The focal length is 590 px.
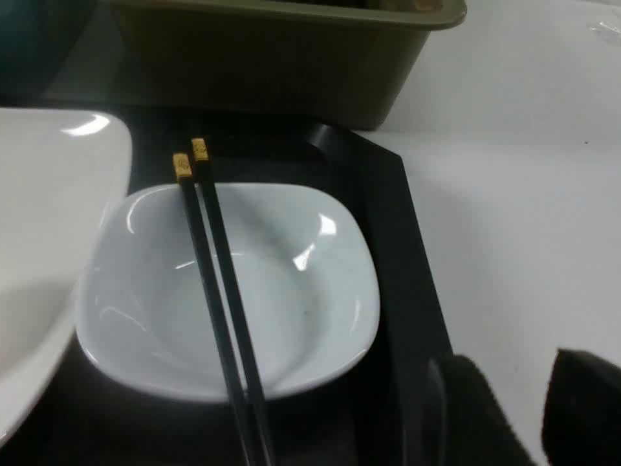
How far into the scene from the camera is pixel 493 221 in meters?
0.34

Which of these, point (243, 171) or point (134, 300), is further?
point (243, 171)

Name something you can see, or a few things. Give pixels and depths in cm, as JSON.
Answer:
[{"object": "dish", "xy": [299, 292], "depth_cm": 27.1}]

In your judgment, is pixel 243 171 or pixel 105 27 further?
pixel 105 27

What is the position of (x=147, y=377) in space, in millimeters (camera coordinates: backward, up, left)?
(-215, -53, 60)

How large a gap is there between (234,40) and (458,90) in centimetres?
18.5

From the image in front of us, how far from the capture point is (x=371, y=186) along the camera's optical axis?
1.058 feet

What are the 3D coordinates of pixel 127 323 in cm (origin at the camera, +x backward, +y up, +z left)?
(-24.6, -3.8, 7.7)

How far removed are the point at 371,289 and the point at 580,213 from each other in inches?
6.88

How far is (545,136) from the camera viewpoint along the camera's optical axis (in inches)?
16.31

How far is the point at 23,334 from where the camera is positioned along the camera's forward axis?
25.0cm

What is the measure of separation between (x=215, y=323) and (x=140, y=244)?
0.06m

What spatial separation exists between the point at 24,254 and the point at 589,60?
1.544 ft

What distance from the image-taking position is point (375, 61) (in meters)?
0.37

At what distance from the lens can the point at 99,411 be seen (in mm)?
227

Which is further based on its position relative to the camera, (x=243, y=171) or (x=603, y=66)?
(x=603, y=66)

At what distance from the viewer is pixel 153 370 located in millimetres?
223

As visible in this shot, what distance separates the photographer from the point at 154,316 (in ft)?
0.86
